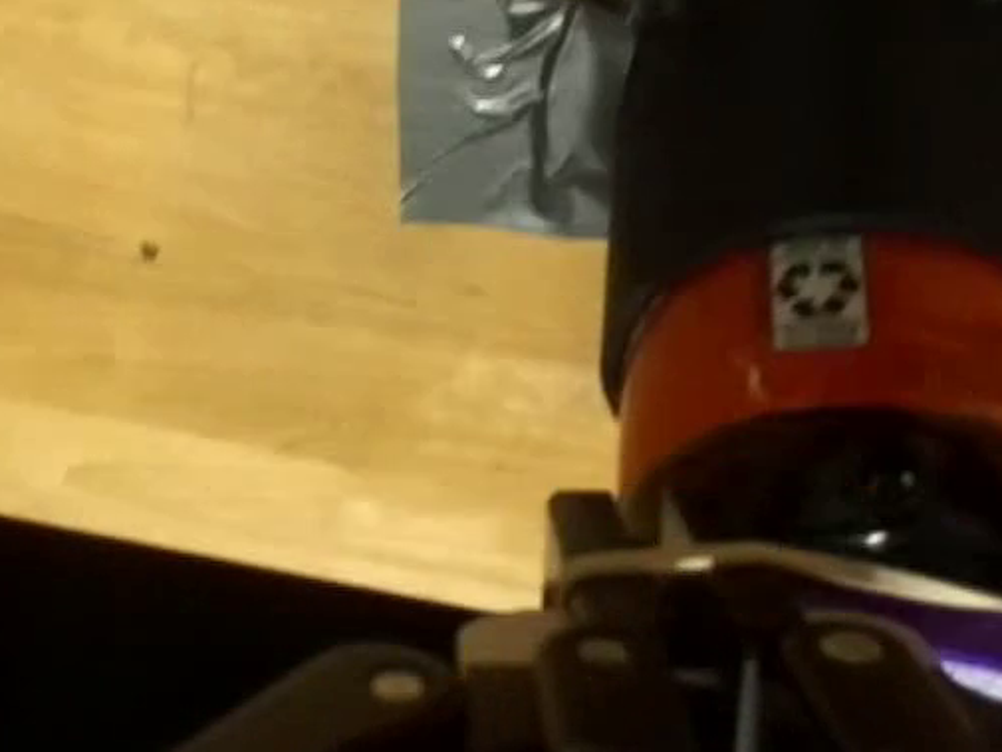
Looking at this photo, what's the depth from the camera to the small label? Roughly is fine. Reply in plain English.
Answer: About 22cm from the camera.
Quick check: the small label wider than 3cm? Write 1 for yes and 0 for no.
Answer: 0
